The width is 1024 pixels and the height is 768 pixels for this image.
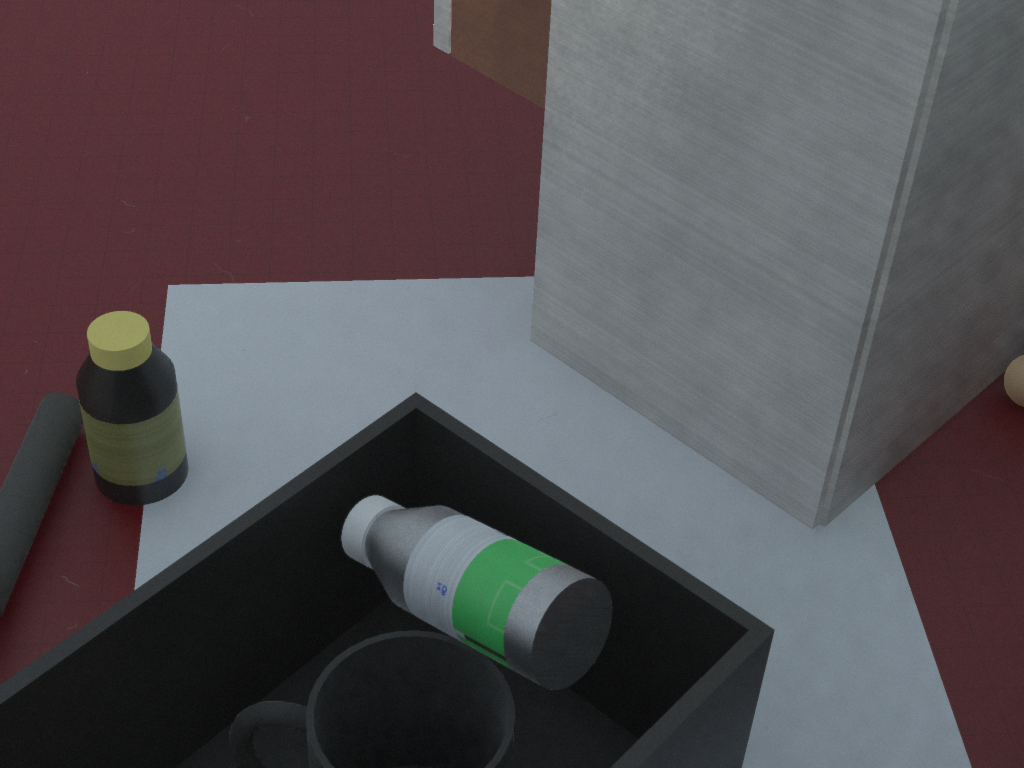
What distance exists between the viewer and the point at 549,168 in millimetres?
862

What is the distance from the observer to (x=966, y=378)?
0.900m

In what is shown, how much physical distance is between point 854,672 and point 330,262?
1.356ft

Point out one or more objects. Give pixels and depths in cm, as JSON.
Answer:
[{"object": "bottle", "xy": [131, 412], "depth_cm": 79.8}]

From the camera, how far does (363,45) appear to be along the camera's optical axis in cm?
118.6

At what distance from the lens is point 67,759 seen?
657mm

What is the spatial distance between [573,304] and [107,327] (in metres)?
0.259

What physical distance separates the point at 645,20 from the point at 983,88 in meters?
0.159

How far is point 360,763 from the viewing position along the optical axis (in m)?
0.710

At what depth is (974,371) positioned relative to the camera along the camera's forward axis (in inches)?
35.60

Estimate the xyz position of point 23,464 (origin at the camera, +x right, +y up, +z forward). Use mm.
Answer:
(-251, -41, 828)

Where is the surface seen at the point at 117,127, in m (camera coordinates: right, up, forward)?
(-0.268, 0.174, 1.097)

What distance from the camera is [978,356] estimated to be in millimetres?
895

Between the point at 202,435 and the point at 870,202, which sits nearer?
the point at 870,202

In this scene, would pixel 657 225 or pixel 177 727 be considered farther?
pixel 657 225

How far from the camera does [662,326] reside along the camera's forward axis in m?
0.857

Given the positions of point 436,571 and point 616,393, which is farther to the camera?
point 616,393

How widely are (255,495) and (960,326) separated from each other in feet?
1.251
